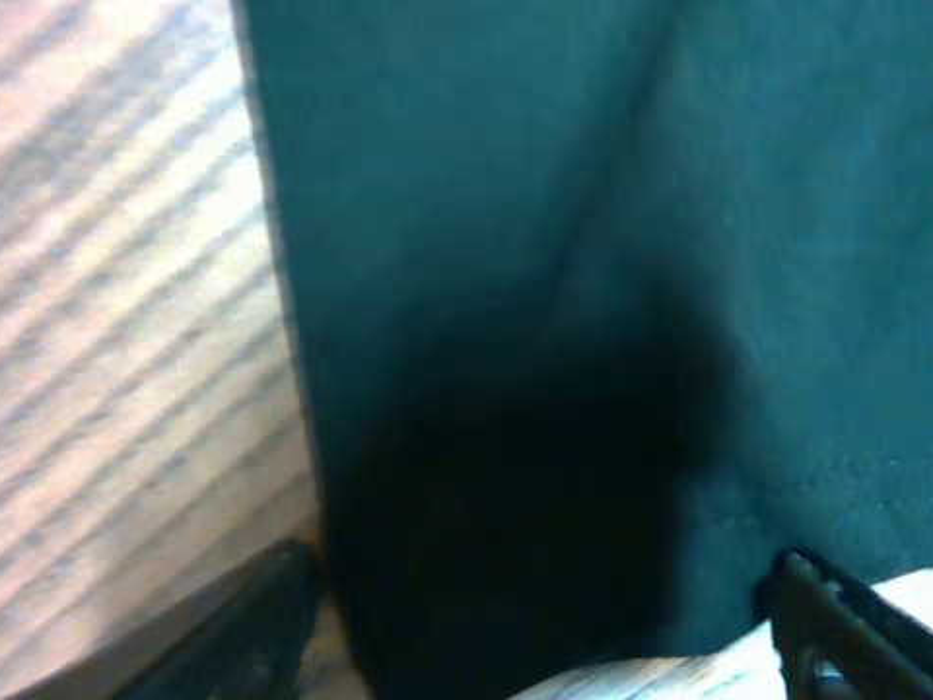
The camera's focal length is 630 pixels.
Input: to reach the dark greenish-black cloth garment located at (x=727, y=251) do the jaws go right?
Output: yes
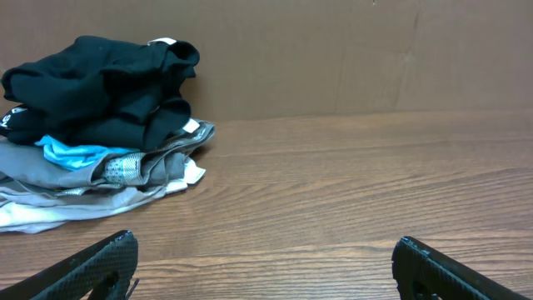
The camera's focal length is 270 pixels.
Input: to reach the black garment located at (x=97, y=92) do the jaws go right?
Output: no
